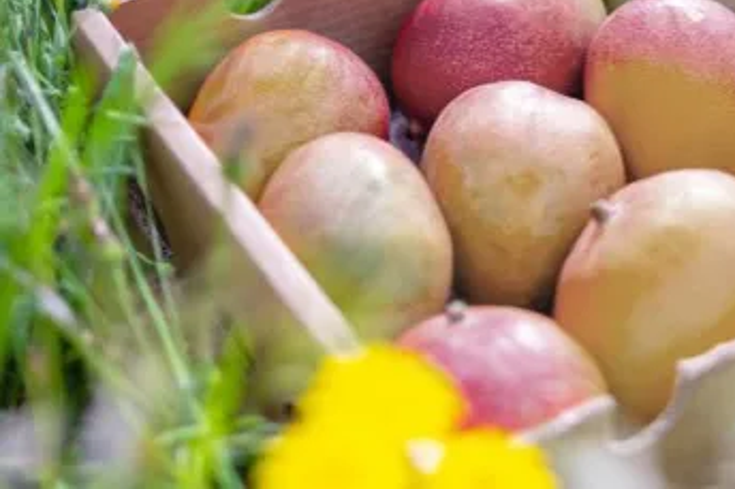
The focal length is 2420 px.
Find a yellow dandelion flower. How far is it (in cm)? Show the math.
Location: (383, 396)
Edges: (306, 391), (464, 402)
Span in the image = √((464 − 306)² + (402 − 391)²) = 158 px
Actual span ≈ 4.6 cm
Depth = focal length × actual span / span in the image = 2420 × 4.6 / 158 = 70.5 cm
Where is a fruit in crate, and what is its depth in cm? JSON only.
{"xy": [674, 278], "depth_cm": 83.5}
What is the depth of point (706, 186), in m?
0.852
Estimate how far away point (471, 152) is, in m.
0.885
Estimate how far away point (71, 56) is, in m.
0.917
